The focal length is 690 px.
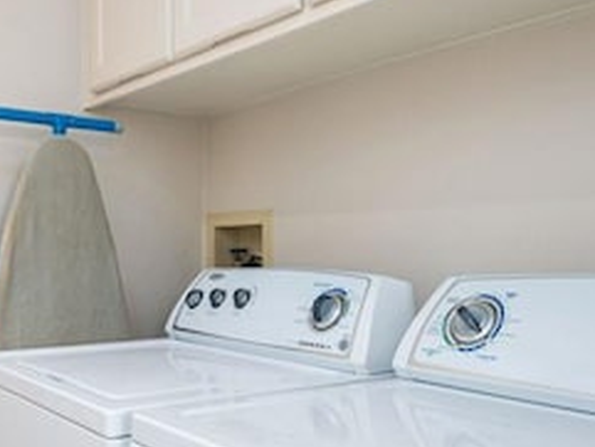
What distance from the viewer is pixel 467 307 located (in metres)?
1.20

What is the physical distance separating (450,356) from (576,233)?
364mm

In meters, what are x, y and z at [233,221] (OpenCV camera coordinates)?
(-0.21, 0.00, 2.04)

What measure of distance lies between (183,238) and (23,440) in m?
1.03

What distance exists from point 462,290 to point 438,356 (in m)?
0.14

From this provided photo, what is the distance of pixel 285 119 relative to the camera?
1891 mm

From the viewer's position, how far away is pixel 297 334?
138cm

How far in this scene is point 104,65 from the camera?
1776mm

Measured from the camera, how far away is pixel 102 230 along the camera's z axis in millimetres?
1755

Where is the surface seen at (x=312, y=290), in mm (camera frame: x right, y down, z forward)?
(18, 140, 1430)

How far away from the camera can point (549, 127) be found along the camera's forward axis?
1383 mm

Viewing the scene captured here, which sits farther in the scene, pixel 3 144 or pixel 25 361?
pixel 3 144

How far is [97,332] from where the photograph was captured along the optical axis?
1.69 m

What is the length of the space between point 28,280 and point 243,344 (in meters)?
0.56

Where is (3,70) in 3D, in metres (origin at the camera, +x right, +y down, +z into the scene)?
(-0.77, -0.40, 1.71)

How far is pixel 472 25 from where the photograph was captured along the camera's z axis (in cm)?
141

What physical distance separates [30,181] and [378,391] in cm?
102

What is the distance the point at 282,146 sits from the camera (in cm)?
190

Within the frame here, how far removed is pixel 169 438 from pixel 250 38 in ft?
2.81
